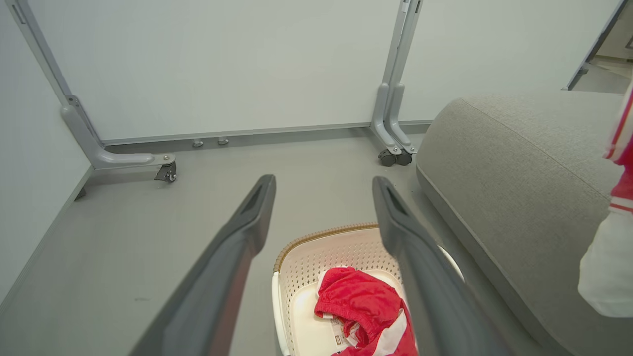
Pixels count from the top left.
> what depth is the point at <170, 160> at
~27.9 in.
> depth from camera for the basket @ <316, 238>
~17.9 in.
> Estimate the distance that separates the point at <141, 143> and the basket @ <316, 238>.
~29.1 in.
